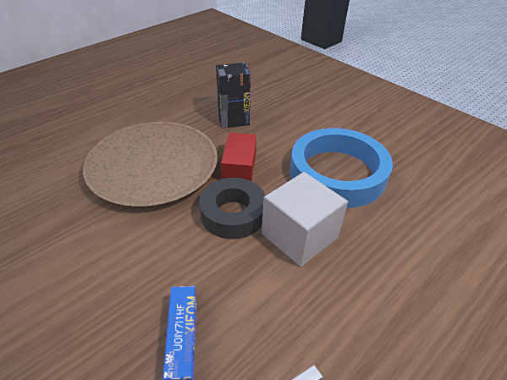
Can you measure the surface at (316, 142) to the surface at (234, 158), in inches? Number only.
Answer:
4
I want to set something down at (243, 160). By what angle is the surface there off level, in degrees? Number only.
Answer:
1
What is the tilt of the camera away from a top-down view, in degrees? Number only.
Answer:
47
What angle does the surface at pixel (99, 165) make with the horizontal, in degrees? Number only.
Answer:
32
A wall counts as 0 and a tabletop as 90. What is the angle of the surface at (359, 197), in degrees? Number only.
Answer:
0
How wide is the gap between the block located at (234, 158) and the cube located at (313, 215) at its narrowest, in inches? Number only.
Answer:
2
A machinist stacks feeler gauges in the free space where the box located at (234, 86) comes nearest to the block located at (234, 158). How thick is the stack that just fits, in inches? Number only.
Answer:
2
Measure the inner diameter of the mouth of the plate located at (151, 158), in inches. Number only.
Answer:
5
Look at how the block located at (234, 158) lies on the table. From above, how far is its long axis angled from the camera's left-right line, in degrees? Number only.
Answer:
85
